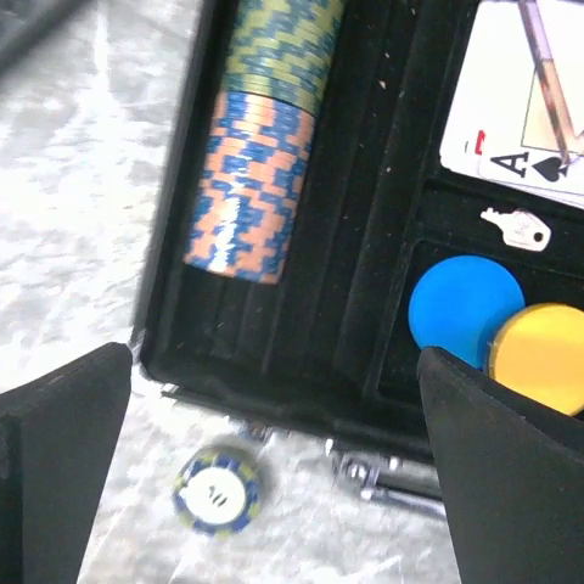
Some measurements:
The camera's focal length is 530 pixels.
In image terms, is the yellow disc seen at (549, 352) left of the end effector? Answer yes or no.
No

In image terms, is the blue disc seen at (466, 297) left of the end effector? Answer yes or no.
No

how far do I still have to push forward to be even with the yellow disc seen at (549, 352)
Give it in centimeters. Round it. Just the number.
4

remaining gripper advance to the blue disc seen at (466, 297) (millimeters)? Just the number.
62

